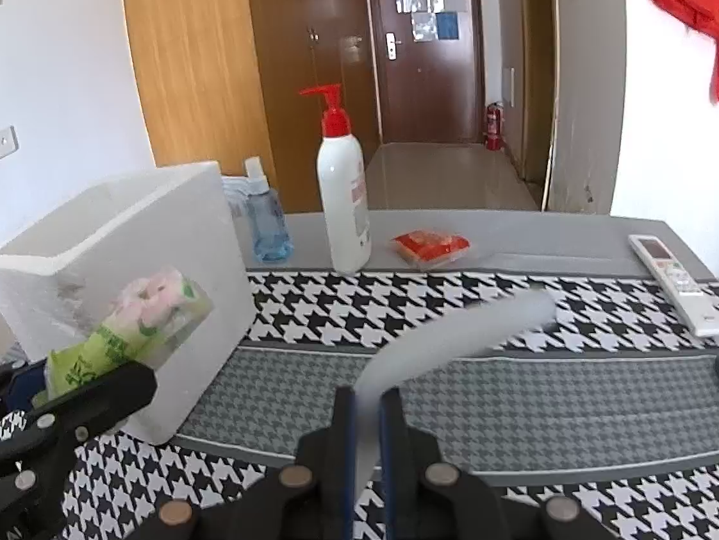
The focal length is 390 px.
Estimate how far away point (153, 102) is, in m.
1.32
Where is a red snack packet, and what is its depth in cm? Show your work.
Position in the image: (423, 247)
Edge pixels: (394, 247), (466, 250)
Size in pixels = sqrt((466 - 394)**2 + (250 - 247)**2) = 72 px
Real size ~ 8.2 cm
Depth = focal length * real size / size in pixels = 390 * 8.2 / 72 = 44.4 cm
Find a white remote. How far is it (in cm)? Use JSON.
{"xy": [698, 311], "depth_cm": 28.7}
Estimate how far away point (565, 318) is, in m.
0.33
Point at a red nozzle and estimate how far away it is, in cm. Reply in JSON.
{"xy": [334, 120], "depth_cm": 35.3}
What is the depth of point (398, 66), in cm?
324.6
